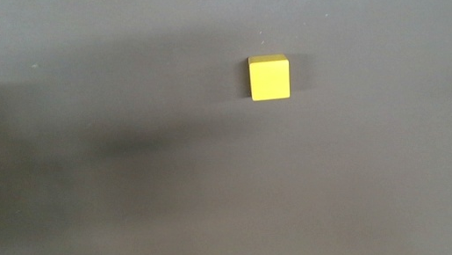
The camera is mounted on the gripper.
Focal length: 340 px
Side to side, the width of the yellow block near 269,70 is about 5.0 centimeters.
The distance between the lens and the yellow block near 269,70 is 43.8 centimeters.
